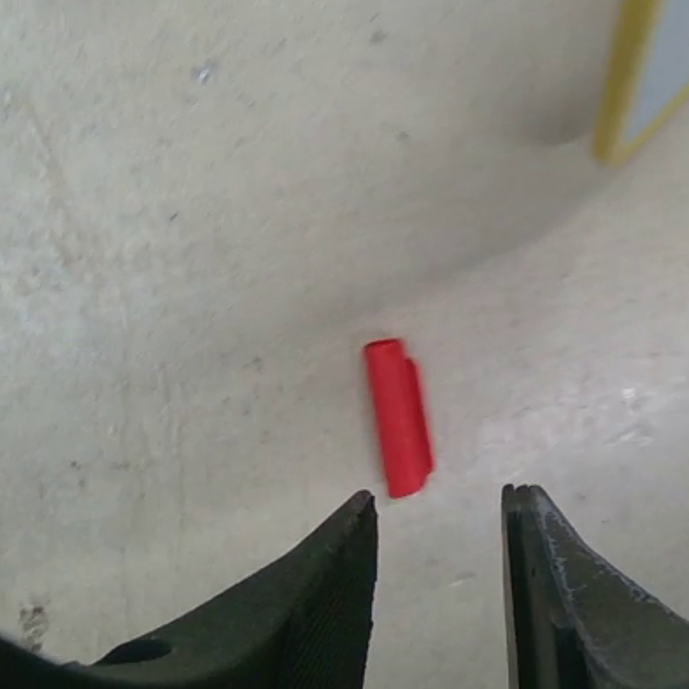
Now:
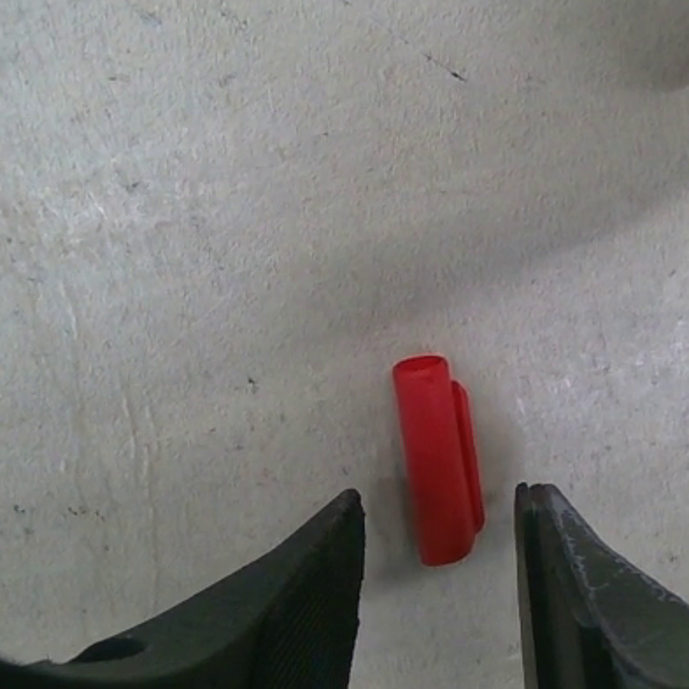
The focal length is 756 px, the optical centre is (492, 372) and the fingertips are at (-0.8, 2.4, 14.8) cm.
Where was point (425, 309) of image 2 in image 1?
[385, 304]
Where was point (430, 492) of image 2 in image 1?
[393, 444]
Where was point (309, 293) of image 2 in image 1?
[300, 294]
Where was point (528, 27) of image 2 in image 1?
[452, 103]
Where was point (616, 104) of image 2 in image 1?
[516, 155]
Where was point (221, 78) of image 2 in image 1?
[237, 140]
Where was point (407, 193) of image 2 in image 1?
[370, 220]
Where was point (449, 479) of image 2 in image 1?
[407, 434]
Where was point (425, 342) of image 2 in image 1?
[386, 329]
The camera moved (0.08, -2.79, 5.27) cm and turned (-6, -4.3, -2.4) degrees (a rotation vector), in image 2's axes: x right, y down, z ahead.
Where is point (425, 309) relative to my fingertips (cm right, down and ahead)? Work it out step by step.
Match in image 1: (385, 304)
Lens distortion: small
With the camera's turn undone = (385, 304) rotated by (6, 4.3, 2.4) degrees = (446, 221)
Shift in y = 221 − 309 = -88 px
Pixels from centre = 221 − 372 = -151 px
Depth = (focal length × move down − pixels from centre × move ahead) / shift = (756 × (-2.79) − (-151) × 5.27) / (-88) = (-2109.24 − (-795.77)) / (-88) = -1313.47 / (-88) = 14.9 cm
Right of the camera = (x − centre x) × depth / focal length = (425 − 492) × 14.9 / 756 = -1.3 cm
Down from the camera = (y − centre y) × depth / focal length = (309 − 372) × 14.9 / 756 = -1.2 cm
Offset = (right, down, depth) − fingertips = (-1.3, -1.2, 14.9) − (-0.8, 2.4, 14.8) = (-0.5, -3.6, 0.1) cm
If I closed now, would that point be between the fingertips? no
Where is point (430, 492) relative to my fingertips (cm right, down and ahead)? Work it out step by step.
Match in image 1: (393, 444)
Lens distortion: small
With the camera's turn undone = (393, 444) rotated by (6, 4.3, 2.4) degrees = (449, 361)
Shift in y = 361 − 492 = -131 px
Pixels from centre = 361 − 372 = -11 px
Depth = (focal length × move down − pixels from centre × move ahead) / shift = (756 × (-2.79) − (-11) × 5.27) / (-131) = (-2109.24 − (-57.97)) / (-131) = -2051.27 / (-131) = 15.7 cm
Right of the camera = (x − centre x) × depth / focal length = (430 − 492) × 15.7 / 756 = -1.3 cm
Down from the camera = (y − centre y) × depth / focal length = (492 − 372) × 15.7 / 756 = 2.5 cm
Offset = (right, down, depth) − fingertips = (-1.3, 2.5, 15.7) − (-0.8, 2.4, 14.8) = (-0.5, 0.1, 0.9) cm
If I closed now, would that point be between the fingertips? yes
